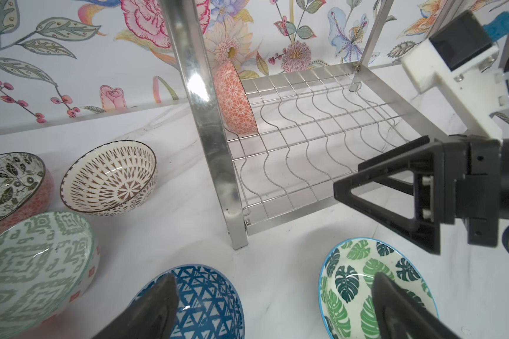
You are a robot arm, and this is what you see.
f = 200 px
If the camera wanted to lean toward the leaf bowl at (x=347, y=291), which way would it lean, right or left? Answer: right
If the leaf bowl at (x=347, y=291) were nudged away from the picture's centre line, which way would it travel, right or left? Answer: right
